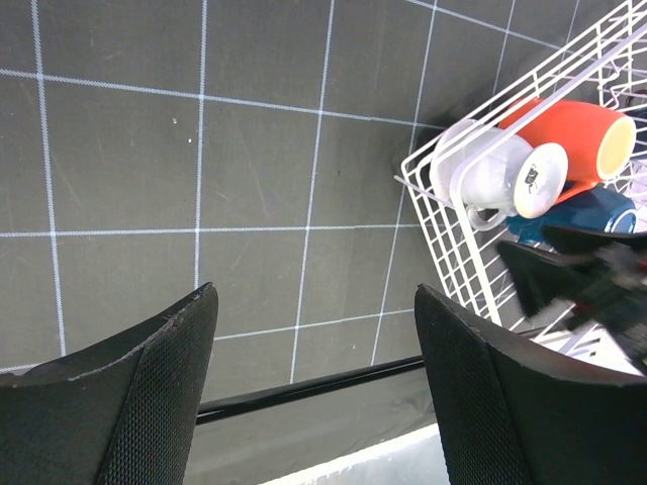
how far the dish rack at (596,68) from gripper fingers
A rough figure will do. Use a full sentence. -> Measured from the fingertips, the dish rack is 37 centimeters away.
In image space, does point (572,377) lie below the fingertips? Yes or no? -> Yes.
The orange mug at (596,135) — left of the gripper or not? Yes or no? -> No
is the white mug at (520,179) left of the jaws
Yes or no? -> No
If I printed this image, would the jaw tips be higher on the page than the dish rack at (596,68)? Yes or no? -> No.
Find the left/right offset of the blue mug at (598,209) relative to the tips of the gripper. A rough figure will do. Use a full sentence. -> The arm's lateral step to align the jaws with the blue mug at (598,209) is 28 centimeters to the right.
